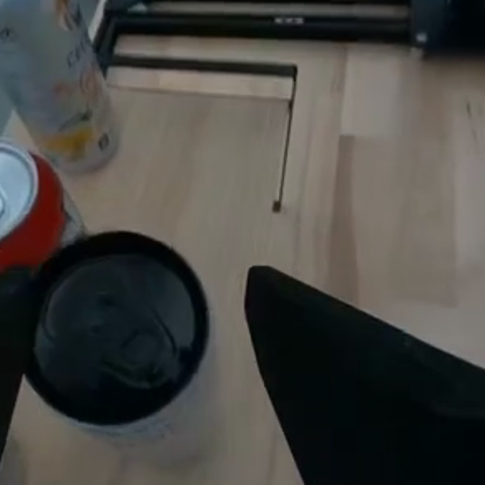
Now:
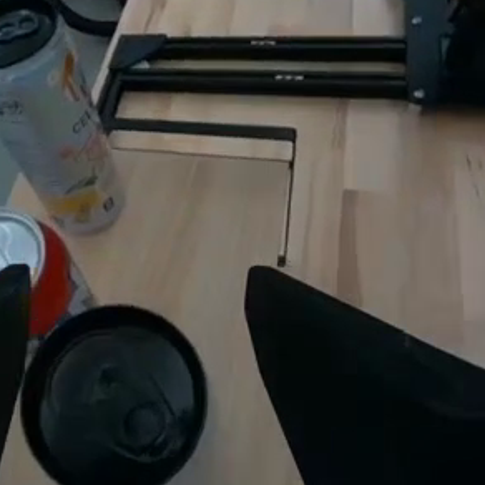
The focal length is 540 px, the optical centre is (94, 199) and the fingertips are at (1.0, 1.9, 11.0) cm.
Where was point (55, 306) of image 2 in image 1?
[49, 239]
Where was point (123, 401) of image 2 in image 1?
[120, 326]
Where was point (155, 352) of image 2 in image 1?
[153, 279]
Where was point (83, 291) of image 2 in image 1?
[77, 224]
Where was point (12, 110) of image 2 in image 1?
[3, 37]
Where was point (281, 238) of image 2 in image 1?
[279, 177]
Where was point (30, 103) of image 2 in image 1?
[22, 30]
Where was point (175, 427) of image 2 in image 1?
[174, 354]
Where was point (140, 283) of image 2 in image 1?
[135, 221]
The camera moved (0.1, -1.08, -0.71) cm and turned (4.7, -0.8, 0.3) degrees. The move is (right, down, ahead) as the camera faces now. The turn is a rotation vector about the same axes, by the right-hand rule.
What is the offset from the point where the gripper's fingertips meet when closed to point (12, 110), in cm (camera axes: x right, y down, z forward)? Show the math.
Same point in image 1: (3, 37)
Lens distortion: small
Without the rotation = (3, 37) rotated by (-4.7, 0.8, -0.3) degrees = (12, 85)
Parallax in y = 85 - 110 = -25 px
Pixels from centre = 85 - 199 = -114 px
Depth = (focal length · move down - pixels from centre · move ahead) / parallax = (540 · (-1.08) - (-114) · (-0.71)) / (-25) = (-583.2 - 80.94) / (-25) = -664.14 / (-25) = 26.6 cm
Right of the camera = (x - centre x) · depth / focal length = (12 - 94) · 26.6 / 540 = -4.0 cm
Down from the camera = (y - centre y) · depth / focal length = (110 - 199) · 26.6 / 540 = -4.4 cm
Offset = (right, down, depth) - fingertips = (-4.0, -4.4, 26.6) - (1.0, 1.9, 11.0) = (-5.0, -6.3, 15.6) cm
Would the fingertips close on that exact spot? no
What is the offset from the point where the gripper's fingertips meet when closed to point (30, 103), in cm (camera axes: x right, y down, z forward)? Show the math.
Same point in image 1: (22, 30)
Lens distortion: small
Without the rotation = (22, 30) rotated by (-4.7, 0.8, -0.3) degrees = (30, 78)
Parallax in y = 78 - 103 = -25 px
Pixels from centre = 78 - 199 = -121 px
Depth = (focal length · move down - pixels from centre · move ahead) / parallax = (540 · (-1.08) - (-121) · (-0.71)) / (-25) = (-583.2 - 85.91) / (-25) = -669.11 / (-25) = 26.8 cm
Right of the camera = (x - centre x) · depth / focal length = (30 - 94) · 26.8 / 540 = -3.2 cm
Down from the camera = (y - centre y) · depth / focal length = (103 - 199) · 26.8 / 540 = -4.8 cm
Offset = (right, down, depth) - fingertips = (-3.2, -4.8, 26.8) - (1.0, 1.9, 11.0) = (-4.2, -6.7, 15.8) cm
Would the fingertips close on that exact spot? no
